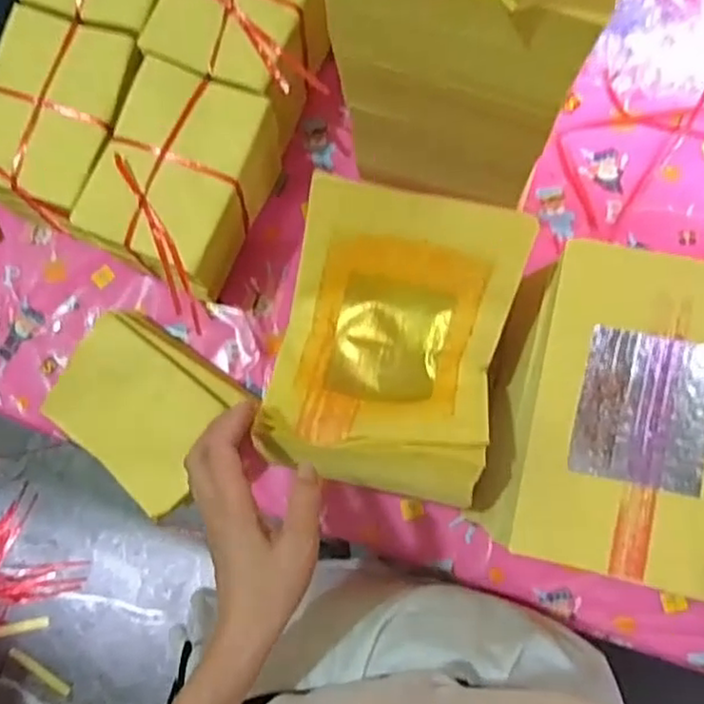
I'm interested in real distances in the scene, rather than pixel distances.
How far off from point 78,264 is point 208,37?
0.850 feet

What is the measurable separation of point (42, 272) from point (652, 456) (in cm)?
58.5

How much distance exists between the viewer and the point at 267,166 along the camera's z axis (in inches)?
25.10

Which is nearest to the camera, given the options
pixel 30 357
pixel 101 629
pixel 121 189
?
pixel 121 189

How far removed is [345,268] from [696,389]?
262mm

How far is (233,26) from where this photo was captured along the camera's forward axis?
0.580 m

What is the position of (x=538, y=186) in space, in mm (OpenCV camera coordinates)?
(182, -161, 692)

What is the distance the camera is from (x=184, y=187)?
0.546 m

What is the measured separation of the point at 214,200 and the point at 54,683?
1.199 m

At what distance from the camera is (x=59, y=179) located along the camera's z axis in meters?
0.571

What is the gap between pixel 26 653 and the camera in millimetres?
1297

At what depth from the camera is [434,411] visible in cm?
47.9

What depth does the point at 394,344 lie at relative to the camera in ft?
1.714

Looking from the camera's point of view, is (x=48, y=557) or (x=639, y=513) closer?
(x=639, y=513)

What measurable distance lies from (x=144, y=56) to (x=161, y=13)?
0.041 m

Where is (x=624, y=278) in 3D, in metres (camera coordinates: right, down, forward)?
(0.191, -0.051, 0.498)

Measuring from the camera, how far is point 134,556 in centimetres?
134.0

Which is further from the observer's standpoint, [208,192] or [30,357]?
[30,357]

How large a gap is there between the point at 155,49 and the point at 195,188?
13.7 cm

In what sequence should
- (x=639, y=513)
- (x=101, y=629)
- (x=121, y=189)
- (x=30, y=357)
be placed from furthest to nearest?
1. (x=101, y=629)
2. (x=30, y=357)
3. (x=121, y=189)
4. (x=639, y=513)

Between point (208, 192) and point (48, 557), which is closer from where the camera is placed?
point (208, 192)

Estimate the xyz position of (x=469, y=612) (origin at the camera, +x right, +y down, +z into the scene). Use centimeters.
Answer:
(8.6, 19.5, 49.4)

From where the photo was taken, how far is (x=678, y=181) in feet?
2.253
